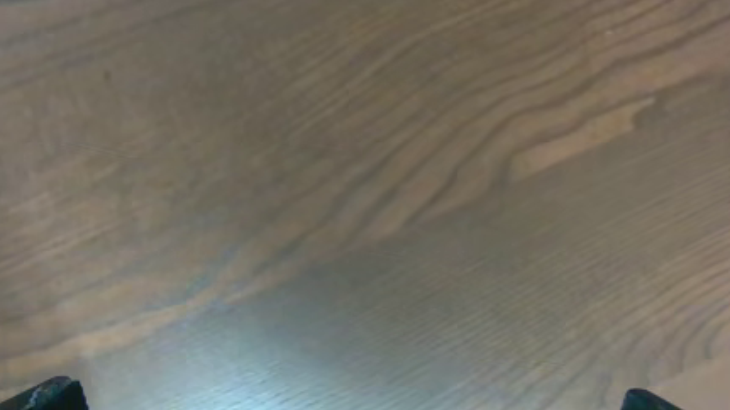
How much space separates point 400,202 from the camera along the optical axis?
0.390m

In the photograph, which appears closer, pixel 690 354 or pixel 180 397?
pixel 180 397

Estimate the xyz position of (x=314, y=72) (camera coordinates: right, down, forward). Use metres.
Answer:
(-0.035, -0.092, 0.384)

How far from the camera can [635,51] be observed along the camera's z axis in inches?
15.89

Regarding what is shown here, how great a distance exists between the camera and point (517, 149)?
0.397 metres

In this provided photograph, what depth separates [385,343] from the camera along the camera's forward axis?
0.389 meters

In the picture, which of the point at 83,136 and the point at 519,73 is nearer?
the point at 83,136

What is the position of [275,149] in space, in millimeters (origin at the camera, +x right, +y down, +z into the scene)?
(-63, -38, 382)

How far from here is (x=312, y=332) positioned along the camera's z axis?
385 mm

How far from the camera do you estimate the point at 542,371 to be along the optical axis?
1.311ft

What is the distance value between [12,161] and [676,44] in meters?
0.475

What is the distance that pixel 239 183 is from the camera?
380 millimetres

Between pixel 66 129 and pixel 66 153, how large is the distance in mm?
16

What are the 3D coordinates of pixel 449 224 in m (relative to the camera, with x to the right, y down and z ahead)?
(0.060, 0.014, 0.393)

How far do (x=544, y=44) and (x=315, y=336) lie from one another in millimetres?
262

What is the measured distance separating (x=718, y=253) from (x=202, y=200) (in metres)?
0.377

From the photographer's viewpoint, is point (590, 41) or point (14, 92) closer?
point (14, 92)

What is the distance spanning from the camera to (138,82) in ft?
1.226

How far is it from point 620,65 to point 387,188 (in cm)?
19.0

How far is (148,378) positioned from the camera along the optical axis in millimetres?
375

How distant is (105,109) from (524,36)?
0.970ft
